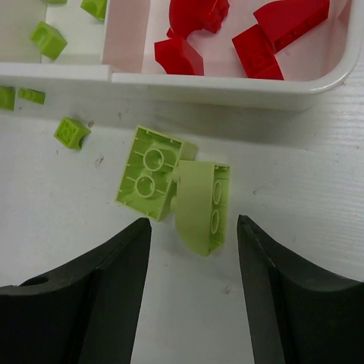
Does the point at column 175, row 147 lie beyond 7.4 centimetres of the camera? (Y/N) Y
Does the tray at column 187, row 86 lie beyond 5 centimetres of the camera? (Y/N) Y
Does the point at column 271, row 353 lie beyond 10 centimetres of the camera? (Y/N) N
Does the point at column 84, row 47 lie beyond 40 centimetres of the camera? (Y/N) N
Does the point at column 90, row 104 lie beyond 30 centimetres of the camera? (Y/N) N
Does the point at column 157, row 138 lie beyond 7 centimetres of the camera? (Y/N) Y
